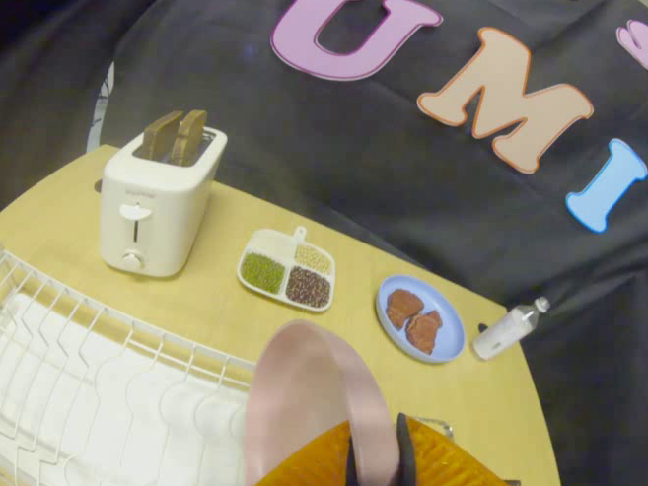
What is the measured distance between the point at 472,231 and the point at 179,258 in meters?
0.670

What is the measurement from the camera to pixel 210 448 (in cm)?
26.6

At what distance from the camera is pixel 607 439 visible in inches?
19.31

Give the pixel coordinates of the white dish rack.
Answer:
(72, 374)

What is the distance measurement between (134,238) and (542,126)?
2.646 ft

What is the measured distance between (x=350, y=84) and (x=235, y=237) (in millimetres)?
433

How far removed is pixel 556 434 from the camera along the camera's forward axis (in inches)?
26.45

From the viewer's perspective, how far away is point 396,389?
1.448 ft

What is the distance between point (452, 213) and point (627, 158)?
532mm

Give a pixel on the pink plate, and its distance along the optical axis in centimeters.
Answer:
[300, 394], 20.8 centimeters

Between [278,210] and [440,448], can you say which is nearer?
[440,448]

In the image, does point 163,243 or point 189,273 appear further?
point 189,273

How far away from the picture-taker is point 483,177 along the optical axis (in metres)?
0.680

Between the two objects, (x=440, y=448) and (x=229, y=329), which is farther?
(x=229, y=329)

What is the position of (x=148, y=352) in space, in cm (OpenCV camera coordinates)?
(-22.8, 14.0, 34.0)

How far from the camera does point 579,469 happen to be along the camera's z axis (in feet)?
1.635

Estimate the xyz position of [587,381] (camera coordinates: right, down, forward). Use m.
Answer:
(0.835, 0.483, 0.684)

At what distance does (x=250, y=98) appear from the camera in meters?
0.661

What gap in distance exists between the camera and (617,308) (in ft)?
2.309
